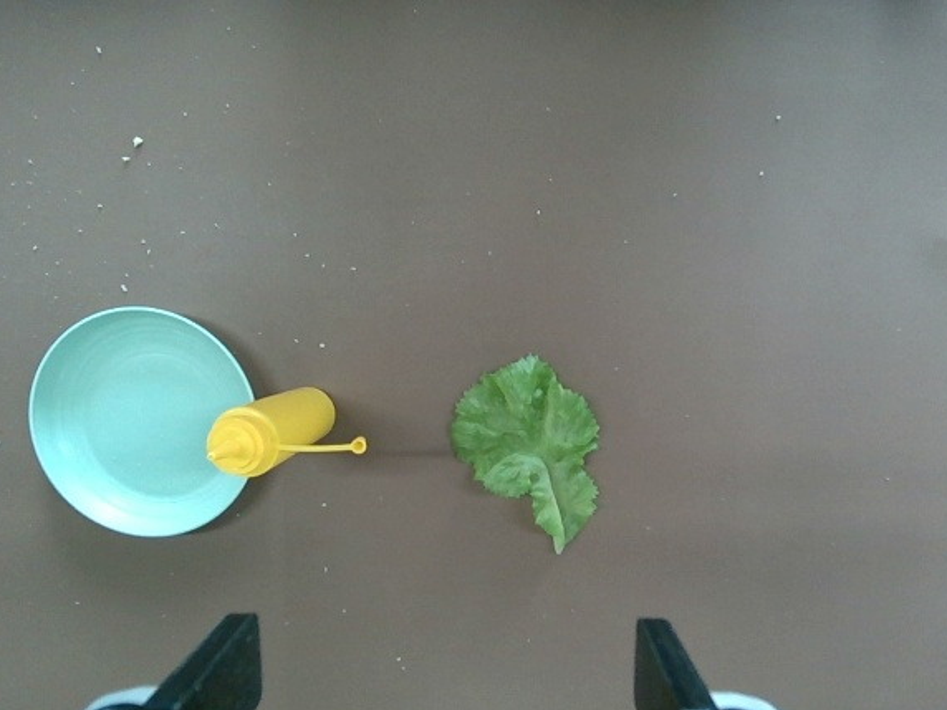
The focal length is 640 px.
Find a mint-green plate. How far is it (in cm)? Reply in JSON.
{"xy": [113, 416], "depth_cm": 56.1}
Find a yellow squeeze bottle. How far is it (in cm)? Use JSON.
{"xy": [272, 431], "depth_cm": 41.4}
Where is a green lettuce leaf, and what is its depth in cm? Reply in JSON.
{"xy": [528, 437], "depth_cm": 54.9}
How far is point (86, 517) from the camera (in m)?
0.580
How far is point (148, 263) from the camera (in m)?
0.547
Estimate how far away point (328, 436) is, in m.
0.563
